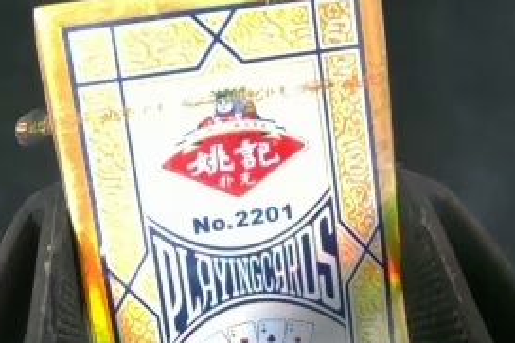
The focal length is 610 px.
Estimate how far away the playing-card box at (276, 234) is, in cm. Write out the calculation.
True size ≈ 5.3 cm
Endpoints: (81, 262), (396, 218)
Size in pixels = √((396 - 81)² + (262 - 218)²) = 318 px
Distance = focal length × true size / size in pixels = 610 × 5.3 / 318 = 10.2 cm
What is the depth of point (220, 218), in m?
0.100
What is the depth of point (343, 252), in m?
0.103
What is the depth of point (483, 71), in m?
0.207
